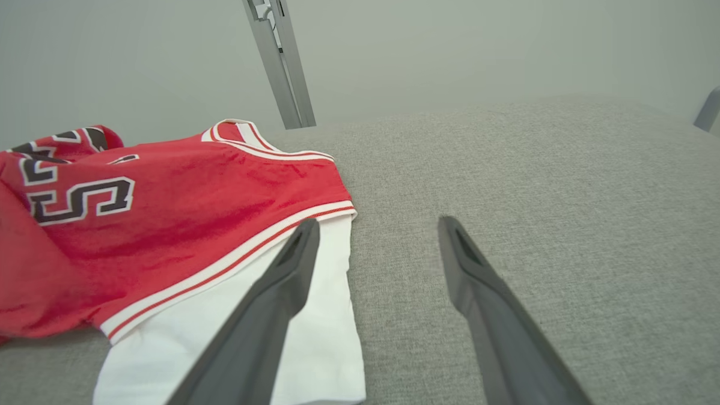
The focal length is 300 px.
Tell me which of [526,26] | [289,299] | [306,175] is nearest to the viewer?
[289,299]

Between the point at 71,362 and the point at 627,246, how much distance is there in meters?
0.35

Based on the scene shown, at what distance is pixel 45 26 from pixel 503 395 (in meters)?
0.92

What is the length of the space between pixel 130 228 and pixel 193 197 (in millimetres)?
42

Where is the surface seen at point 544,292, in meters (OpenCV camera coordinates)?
(0.104, 0.051, 0.163)

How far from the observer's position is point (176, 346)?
0.525ft

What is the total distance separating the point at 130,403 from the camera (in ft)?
0.47

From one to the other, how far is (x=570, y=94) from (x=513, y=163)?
0.22m

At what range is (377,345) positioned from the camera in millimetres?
155

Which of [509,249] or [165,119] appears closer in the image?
[509,249]

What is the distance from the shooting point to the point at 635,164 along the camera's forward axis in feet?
0.79

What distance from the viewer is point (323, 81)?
64.0cm

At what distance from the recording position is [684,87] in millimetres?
630

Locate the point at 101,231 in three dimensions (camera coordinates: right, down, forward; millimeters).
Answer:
(-166, 19, 190)

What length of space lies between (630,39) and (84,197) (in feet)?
2.95

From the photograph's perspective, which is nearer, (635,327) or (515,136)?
(635,327)

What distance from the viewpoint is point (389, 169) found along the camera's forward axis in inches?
10.81

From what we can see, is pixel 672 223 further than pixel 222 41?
No

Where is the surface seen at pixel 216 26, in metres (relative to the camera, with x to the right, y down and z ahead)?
(-0.278, -0.343, 0.573)

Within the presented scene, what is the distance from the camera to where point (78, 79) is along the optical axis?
24.86 inches

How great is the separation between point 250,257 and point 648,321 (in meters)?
0.23

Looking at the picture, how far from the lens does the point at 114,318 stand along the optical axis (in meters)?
0.17

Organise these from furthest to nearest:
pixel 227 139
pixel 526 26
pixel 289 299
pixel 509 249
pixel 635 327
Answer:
1. pixel 526 26
2. pixel 227 139
3. pixel 509 249
4. pixel 635 327
5. pixel 289 299
